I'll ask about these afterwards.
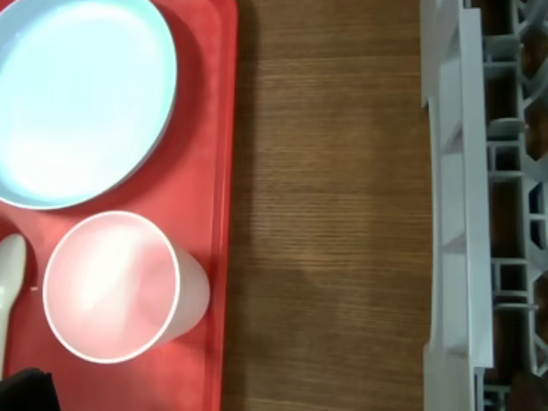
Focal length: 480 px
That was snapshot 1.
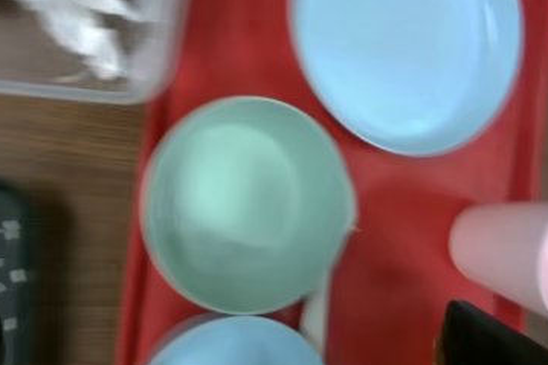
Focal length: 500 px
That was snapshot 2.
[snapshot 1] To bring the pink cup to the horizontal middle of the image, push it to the right.
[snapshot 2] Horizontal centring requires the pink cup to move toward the left.
